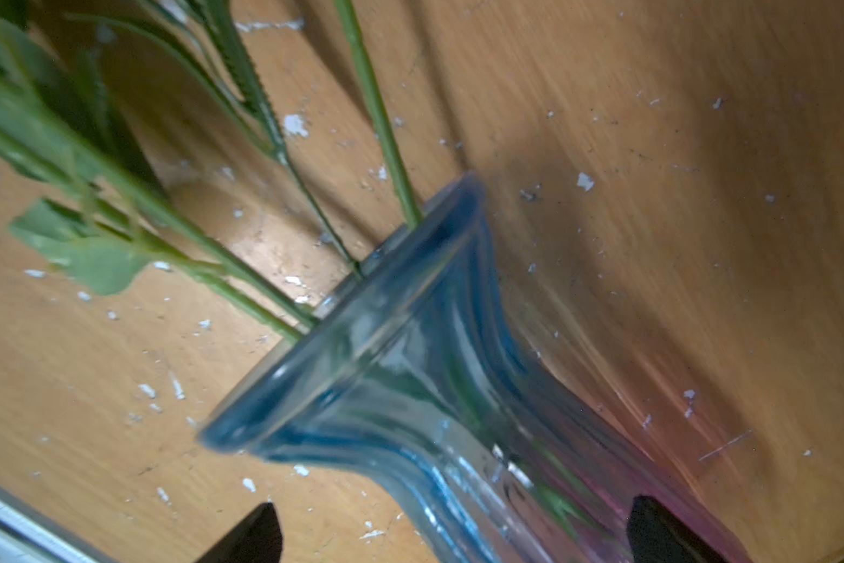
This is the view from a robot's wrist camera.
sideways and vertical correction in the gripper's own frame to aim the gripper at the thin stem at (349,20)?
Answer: left 3.6 centimeters / up 11.6 centimeters
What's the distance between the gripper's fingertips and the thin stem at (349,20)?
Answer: ~15.4 centimeters
